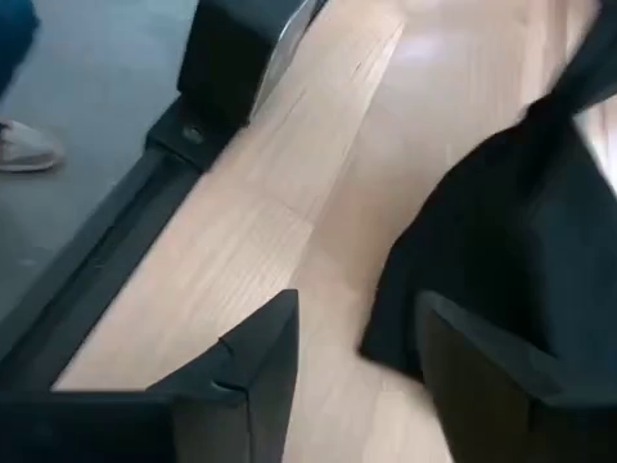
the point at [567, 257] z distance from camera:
0.223 m
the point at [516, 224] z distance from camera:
0.213 m
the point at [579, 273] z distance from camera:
0.223 m
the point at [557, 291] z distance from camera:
0.208 m
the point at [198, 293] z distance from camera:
0.134 m
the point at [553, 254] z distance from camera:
0.218 m
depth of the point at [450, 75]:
0.251 m
